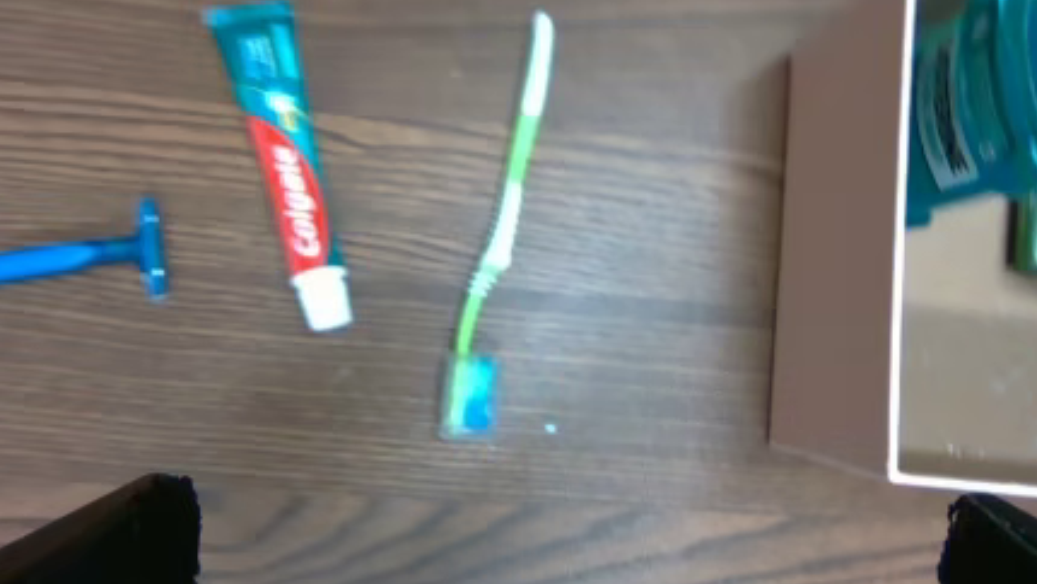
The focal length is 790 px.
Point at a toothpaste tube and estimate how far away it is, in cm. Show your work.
Location: (256, 27)
Edge pixels: (245, 5), (348, 324)
Apparent size = √((348 - 245)² + (324 - 5)²) = 335 px
True size ≈ 14.4 cm
Depth = focal length · true size / apparent size = 790 · 14.4 / 335 = 34.0 cm
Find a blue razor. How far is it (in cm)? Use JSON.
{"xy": [30, 264], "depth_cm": 30.2}
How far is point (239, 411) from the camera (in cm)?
31.9
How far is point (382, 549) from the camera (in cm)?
32.0
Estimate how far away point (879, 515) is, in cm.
35.1
